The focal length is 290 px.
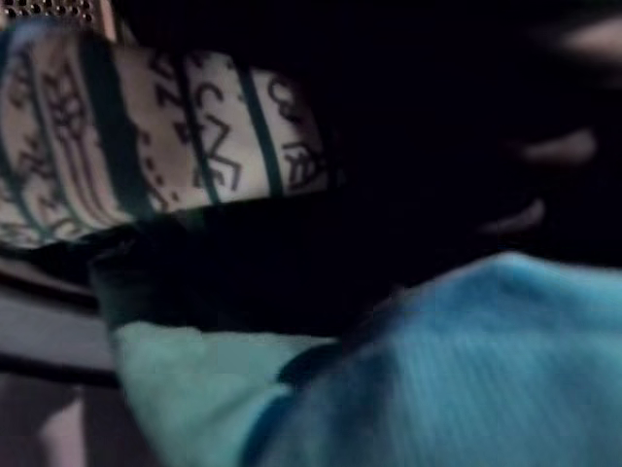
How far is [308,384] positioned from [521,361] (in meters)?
0.034

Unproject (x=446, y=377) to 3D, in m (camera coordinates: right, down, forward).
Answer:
(0.018, 0.018, 0.041)

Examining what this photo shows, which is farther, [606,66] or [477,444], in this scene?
[606,66]

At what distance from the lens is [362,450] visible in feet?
0.132

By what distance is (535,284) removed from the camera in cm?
4.3

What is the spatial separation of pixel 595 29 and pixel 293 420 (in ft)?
0.297

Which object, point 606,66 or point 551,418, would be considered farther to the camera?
point 606,66

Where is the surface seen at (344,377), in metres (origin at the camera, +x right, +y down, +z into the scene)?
(0.004, 0.023, 0.049)

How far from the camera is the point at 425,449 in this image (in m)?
0.037

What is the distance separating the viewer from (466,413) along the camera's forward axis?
37 millimetres

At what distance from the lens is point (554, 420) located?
3.3cm

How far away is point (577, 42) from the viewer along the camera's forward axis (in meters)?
0.056

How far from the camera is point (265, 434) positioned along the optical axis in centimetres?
5.2

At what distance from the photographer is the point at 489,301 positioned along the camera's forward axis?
0.045 meters

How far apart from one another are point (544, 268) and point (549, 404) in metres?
0.019

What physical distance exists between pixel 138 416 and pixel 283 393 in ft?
0.120

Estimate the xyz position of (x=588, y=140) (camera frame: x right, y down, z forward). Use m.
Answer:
(0.043, -0.016, 0.046)

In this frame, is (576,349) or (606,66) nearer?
(576,349)

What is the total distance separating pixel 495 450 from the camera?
3.4 centimetres

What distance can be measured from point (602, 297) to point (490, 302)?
0.013 meters
